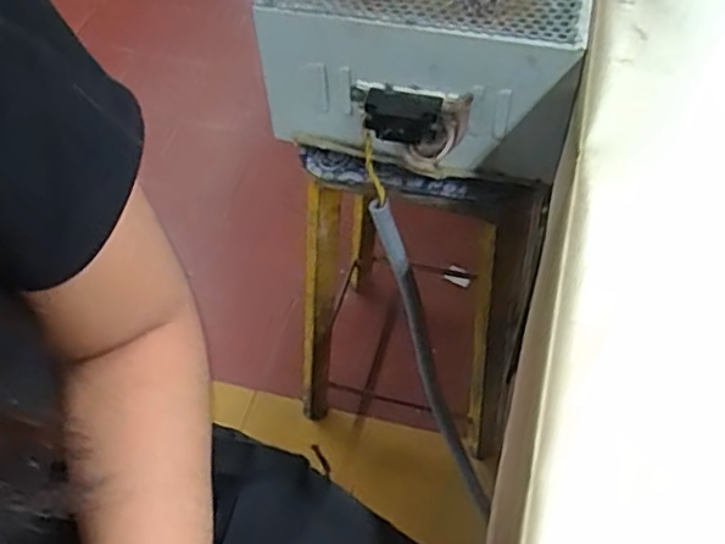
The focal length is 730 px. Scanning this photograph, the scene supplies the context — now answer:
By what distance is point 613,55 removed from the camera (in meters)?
0.592

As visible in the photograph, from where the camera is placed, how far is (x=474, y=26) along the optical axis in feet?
2.075

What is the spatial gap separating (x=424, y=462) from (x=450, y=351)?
200 mm

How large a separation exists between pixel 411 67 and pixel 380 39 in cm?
3.8

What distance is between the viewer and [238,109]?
1843 millimetres

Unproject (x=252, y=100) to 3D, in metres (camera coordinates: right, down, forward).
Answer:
(-0.275, -0.432, 1.823)

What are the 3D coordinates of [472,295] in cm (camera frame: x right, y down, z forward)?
(19.1, 4.0, 126.3)

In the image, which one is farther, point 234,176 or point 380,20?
point 234,176

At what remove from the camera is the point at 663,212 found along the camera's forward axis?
0.492 meters

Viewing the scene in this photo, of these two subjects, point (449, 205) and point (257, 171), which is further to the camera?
point (257, 171)

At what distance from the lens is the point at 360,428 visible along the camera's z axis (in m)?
1.216

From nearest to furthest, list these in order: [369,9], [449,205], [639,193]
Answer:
[639,193] < [369,9] < [449,205]

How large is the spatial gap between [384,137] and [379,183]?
64mm

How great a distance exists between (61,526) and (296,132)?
50.0cm

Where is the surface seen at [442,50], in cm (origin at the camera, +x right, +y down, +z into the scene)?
(7.2, -19.7, 64.2)

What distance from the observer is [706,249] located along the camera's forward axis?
1.570ft

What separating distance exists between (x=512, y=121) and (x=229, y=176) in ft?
4.356

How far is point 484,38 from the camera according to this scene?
0.623 m

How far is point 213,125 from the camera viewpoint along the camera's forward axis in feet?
6.157

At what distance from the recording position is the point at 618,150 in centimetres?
51.4

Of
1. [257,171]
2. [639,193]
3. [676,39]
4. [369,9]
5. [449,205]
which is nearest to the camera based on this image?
[639,193]

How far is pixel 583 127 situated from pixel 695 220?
115 millimetres

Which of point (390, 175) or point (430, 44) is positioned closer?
point (430, 44)
